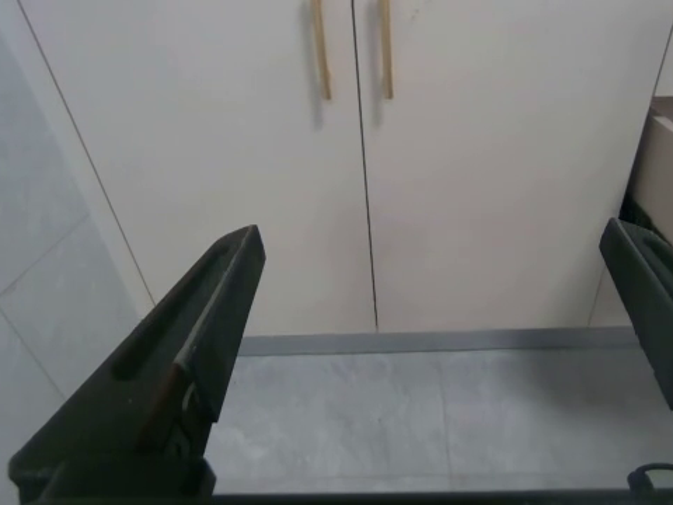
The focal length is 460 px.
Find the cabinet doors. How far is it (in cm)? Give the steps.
Position in the image: (354, 126)
Edges: (97, 173), (360, 153)
Size in the image = sqrt((360 - 97)**2 + (173 - 153)**2) = 264 px
True size ~ 40.1 cm
Distance from the camera = focal length * true size / size in the image = 460 * 40.1 / 264 = 69.9 cm
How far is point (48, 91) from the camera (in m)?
0.621
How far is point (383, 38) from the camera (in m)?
0.566
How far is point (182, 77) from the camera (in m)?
0.611
